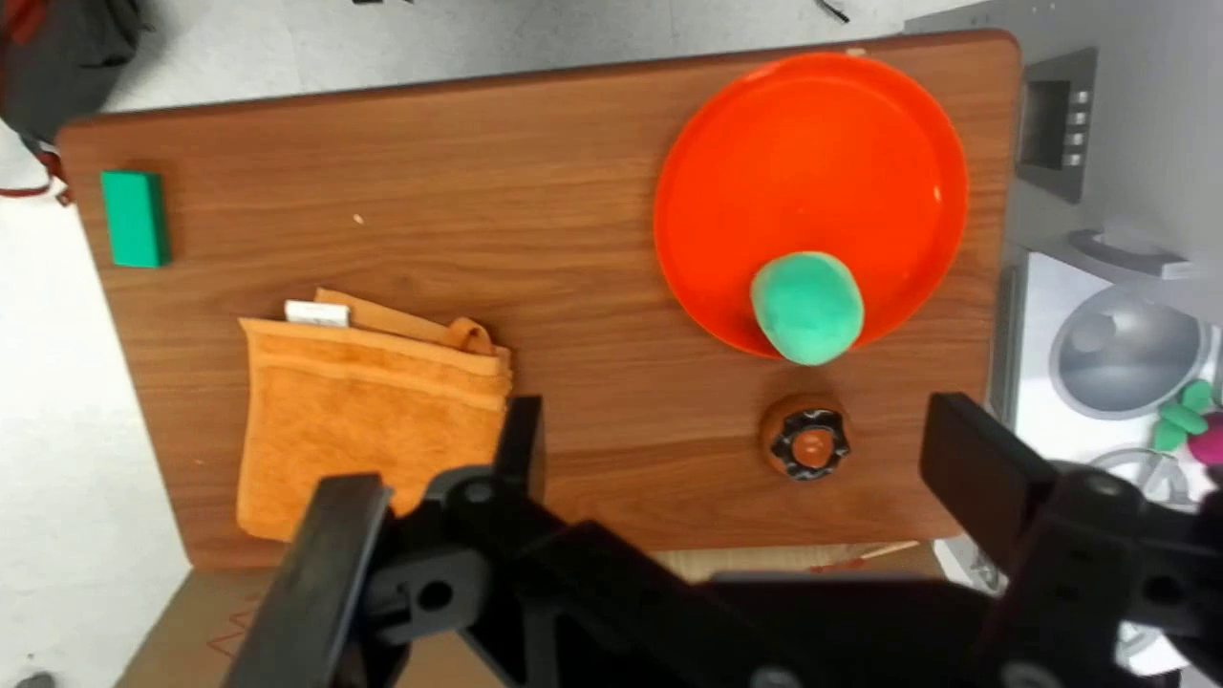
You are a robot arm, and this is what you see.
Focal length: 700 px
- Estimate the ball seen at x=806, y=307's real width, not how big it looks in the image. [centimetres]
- 6.5 centimetres
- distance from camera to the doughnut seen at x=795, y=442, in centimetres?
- 47.7 centimetres
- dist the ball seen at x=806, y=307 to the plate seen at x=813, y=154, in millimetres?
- 100 millimetres
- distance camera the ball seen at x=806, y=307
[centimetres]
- 40.2 centimetres
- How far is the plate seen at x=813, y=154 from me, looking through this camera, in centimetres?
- 43.0 centimetres
